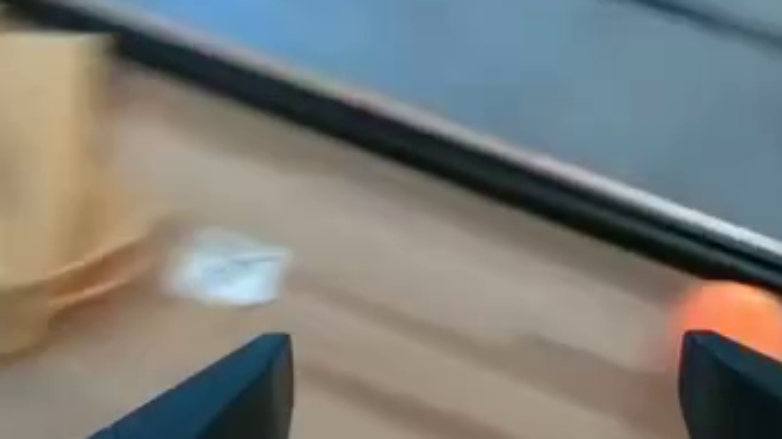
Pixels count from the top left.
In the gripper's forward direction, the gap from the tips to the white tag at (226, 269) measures 266 mm.
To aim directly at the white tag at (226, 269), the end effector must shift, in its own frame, down.
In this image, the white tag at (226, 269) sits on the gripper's left.
